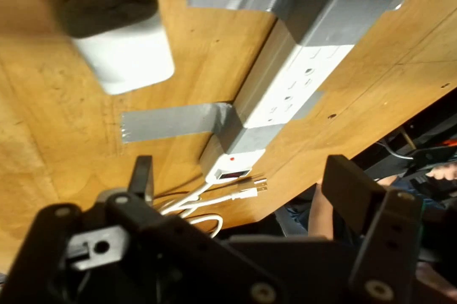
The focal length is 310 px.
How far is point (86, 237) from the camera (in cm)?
10.6
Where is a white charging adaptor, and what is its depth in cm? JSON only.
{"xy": [224, 167], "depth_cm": 30.7}
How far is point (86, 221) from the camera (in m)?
0.107
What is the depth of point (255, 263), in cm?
7.8
